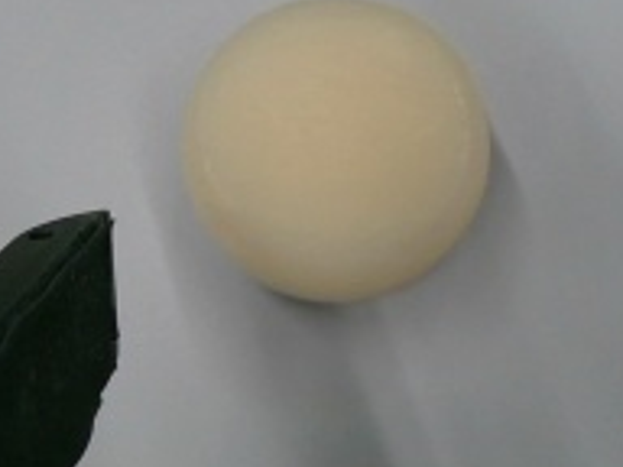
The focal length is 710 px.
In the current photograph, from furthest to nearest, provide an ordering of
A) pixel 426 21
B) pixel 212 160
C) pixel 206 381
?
pixel 426 21
pixel 206 381
pixel 212 160

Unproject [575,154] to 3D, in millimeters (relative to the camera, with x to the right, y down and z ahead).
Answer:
(67, -20, 178)

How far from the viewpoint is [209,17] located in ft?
0.616

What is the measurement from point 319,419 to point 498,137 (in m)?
0.083

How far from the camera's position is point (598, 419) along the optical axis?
163 millimetres

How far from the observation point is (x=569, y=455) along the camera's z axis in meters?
0.162

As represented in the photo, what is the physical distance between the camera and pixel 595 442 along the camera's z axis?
162 mm

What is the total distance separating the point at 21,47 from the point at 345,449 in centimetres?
13.3

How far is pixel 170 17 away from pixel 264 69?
0.181ft

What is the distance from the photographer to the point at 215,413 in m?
0.165

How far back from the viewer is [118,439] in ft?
0.537

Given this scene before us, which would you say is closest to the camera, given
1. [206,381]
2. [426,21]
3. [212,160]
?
[212,160]

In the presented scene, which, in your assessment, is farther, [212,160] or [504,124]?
[504,124]

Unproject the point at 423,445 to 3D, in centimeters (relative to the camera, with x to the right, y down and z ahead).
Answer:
(2.5, 4.8, 16.3)

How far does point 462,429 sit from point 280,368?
0.044 m

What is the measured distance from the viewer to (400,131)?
14.0 cm

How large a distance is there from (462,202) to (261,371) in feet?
0.204

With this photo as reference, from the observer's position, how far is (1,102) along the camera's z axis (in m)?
0.183

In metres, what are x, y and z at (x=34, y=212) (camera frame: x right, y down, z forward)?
(-0.069, -0.005, 0.176)

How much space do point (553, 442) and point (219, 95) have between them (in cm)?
10.8

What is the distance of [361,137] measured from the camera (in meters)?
0.139

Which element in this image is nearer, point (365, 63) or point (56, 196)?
point (365, 63)

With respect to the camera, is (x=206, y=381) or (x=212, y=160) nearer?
(x=212, y=160)
